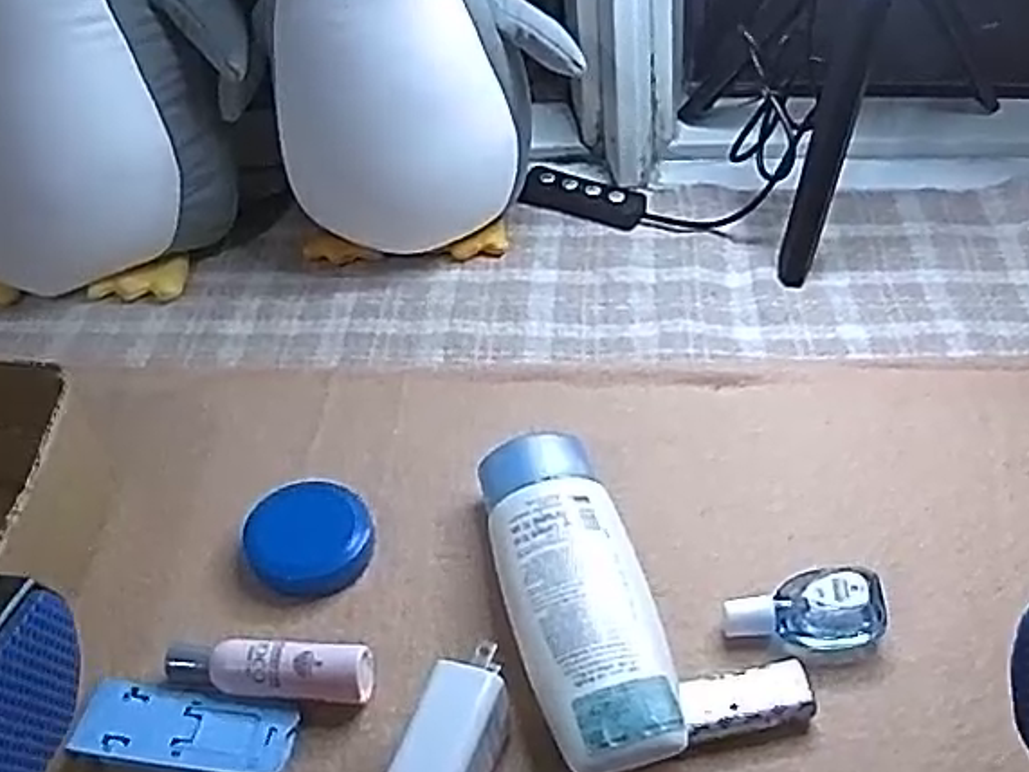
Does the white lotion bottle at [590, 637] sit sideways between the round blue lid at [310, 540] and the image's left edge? No
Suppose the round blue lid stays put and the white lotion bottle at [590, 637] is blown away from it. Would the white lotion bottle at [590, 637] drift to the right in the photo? Yes
